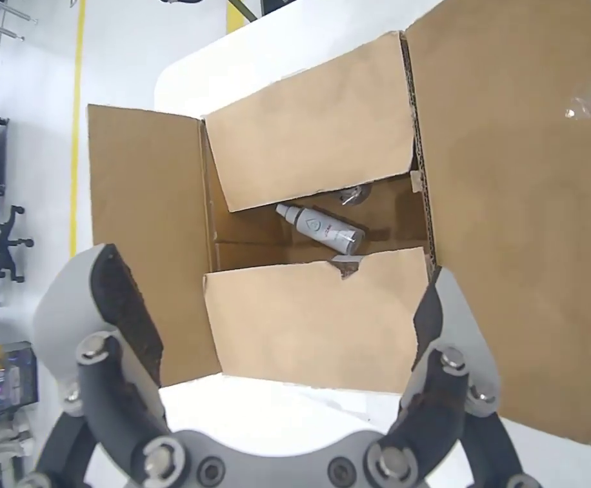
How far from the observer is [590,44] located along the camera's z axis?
0.151 metres

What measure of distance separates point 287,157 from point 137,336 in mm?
269

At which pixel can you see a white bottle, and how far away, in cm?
(320, 226), 42.1 cm

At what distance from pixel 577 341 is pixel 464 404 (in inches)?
5.42

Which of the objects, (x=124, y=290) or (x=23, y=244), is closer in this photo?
(x=124, y=290)

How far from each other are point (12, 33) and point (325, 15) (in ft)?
12.868

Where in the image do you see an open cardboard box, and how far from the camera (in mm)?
(525,168), 182 mm

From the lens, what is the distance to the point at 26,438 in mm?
2251

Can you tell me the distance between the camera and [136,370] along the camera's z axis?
0.263ft

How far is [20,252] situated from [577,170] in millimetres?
3461

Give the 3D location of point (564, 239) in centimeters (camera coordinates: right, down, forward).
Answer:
(14.5, -0.2, 16.6)

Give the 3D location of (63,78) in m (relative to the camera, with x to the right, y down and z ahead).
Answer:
(-1.785, -1.281, 2.237)

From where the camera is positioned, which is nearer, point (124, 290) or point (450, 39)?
point (124, 290)

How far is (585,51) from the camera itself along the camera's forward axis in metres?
0.153

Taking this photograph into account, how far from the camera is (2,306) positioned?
8.748ft

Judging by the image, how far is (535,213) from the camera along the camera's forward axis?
0.179 metres

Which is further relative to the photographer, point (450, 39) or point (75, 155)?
point (75, 155)

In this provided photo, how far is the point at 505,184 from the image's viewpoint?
0.193 meters

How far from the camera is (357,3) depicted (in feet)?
1.490
